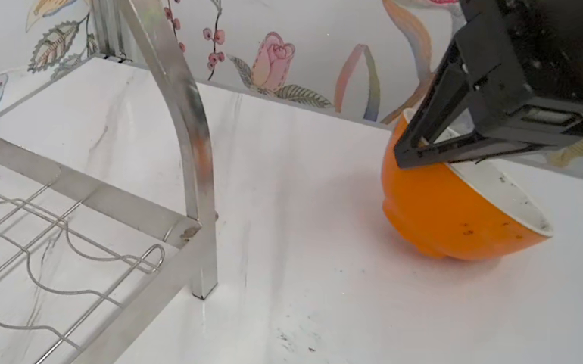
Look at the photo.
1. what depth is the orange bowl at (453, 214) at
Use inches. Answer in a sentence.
The depth of the orange bowl at (453, 214) is 14.5 inches.
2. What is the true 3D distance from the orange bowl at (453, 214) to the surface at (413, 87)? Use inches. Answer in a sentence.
From the orange bowl at (453, 214) to the surface at (413, 87) it is 10.8 inches.
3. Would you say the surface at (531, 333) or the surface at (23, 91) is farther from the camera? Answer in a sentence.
Out of the surface at (531, 333) and the surface at (23, 91), the one further from the camera is the surface at (23, 91).
